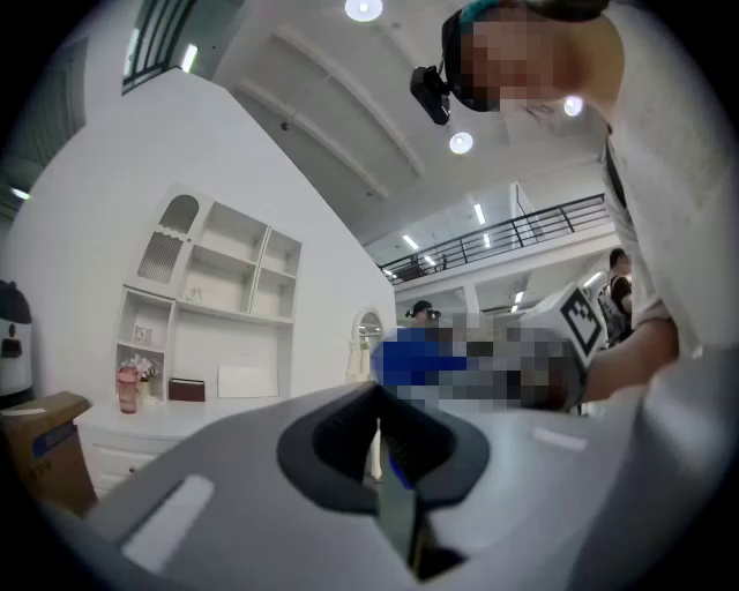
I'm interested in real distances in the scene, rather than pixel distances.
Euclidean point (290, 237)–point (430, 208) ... 188 inches.
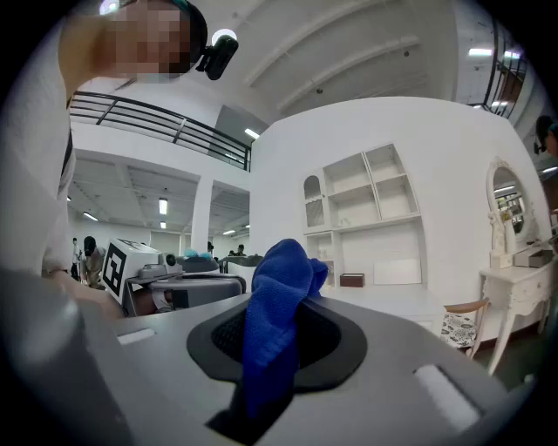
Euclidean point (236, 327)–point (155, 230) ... 252 inches.
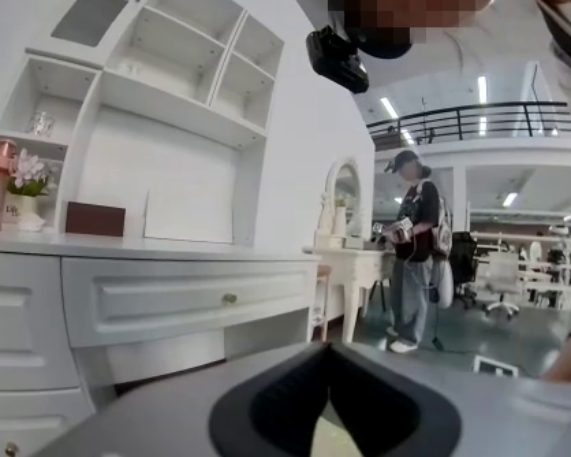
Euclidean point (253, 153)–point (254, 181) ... 6 inches.
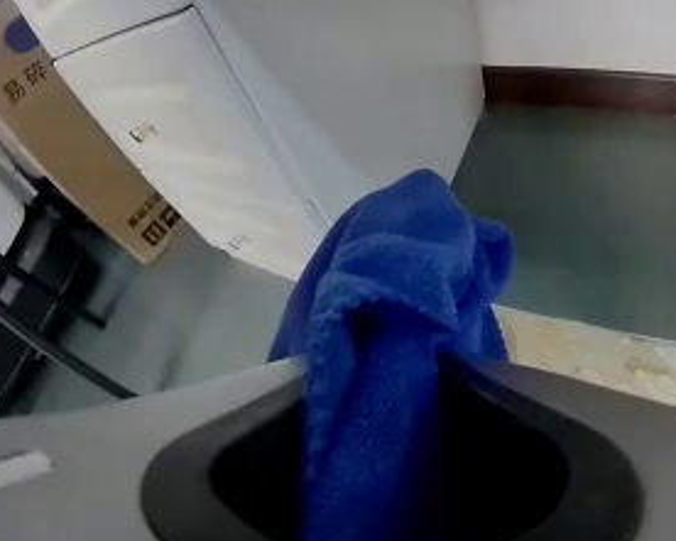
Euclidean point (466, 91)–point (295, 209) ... 20 inches.
